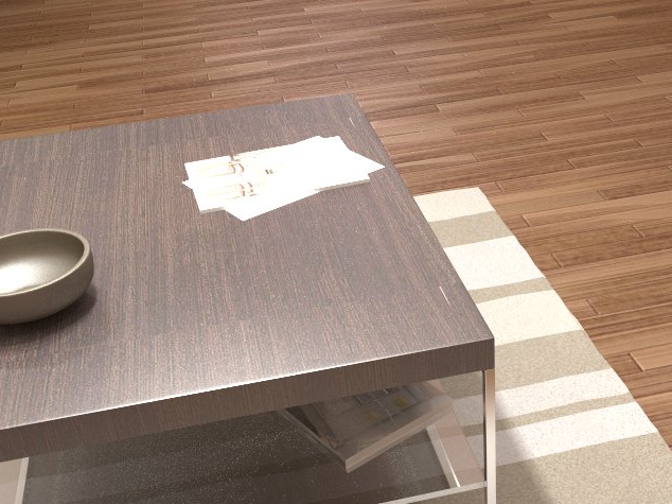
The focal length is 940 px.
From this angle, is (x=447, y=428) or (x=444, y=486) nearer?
(x=444, y=486)

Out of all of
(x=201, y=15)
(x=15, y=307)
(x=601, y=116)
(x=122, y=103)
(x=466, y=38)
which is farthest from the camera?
(x=201, y=15)

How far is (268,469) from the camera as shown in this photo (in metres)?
1.58

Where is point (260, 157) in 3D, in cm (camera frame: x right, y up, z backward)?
(-16, 20, -199)

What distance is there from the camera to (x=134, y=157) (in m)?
2.07

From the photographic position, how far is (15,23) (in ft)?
17.8

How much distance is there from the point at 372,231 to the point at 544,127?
6.52 feet

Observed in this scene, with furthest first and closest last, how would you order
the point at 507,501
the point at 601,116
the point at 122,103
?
1. the point at 122,103
2. the point at 601,116
3. the point at 507,501

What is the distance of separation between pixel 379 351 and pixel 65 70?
365 centimetres

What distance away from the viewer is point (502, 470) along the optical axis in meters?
1.88

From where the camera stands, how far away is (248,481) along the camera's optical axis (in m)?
1.55

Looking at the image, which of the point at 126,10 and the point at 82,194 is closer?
the point at 82,194

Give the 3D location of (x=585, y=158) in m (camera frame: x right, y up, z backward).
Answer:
(0.86, 0.32, -3.21)

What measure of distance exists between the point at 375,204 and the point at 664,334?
0.93 metres

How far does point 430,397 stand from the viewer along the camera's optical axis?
168cm

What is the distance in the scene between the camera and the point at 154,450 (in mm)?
1650

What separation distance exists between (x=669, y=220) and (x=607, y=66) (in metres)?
1.43

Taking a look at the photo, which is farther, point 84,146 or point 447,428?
point 84,146

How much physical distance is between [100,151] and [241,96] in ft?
6.57

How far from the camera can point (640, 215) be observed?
111 inches

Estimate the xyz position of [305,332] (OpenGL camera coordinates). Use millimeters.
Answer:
(-45, -120, -1404)

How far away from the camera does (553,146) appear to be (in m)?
3.32

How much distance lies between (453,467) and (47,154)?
1163 millimetres
